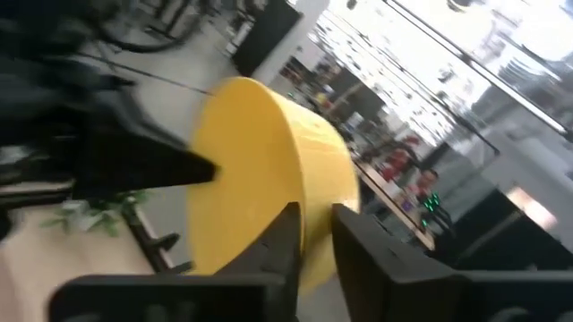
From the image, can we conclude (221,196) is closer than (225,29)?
Yes

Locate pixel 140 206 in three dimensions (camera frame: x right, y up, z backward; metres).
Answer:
(-0.311, -0.092, -0.608)

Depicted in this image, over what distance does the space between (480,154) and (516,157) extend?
0.41 m

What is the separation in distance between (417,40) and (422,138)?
134.6 cm

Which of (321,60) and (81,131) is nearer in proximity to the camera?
(81,131)

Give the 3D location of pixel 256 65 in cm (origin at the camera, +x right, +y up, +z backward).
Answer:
(-58.6, 182.3, -545.1)

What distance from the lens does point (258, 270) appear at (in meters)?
0.06

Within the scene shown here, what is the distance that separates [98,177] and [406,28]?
457.9 cm

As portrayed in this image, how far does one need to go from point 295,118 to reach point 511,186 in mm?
4353

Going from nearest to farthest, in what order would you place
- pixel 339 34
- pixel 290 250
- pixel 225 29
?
pixel 290 250, pixel 339 34, pixel 225 29

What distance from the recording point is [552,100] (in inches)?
130.08

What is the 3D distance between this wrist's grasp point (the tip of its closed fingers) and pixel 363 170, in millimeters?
3011

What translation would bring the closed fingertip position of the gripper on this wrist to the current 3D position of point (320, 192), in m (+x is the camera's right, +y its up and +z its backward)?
(0.001, 0.008, 0.005)

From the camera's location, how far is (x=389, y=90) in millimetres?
4033

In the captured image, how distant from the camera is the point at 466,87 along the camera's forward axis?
3667mm

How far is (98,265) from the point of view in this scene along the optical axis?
487 mm

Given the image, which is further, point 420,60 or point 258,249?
point 420,60

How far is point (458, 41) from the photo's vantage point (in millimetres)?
3662

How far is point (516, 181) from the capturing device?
348.3 cm

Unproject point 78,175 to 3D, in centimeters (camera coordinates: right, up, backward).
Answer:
(-10.6, -0.7, -14.5)

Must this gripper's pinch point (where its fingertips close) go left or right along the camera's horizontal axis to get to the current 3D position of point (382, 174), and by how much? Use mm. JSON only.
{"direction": "right", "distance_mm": 1033}

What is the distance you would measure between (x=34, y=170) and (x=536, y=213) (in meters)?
4.50

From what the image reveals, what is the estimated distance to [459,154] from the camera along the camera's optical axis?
3.63m

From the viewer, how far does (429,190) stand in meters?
3.54

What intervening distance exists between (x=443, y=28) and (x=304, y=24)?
6.961 feet

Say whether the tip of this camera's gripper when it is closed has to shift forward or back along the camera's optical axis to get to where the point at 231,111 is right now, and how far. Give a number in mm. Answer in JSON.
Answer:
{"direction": "forward", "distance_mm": 54}

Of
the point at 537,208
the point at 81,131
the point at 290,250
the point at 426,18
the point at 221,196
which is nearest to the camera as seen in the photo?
the point at 290,250
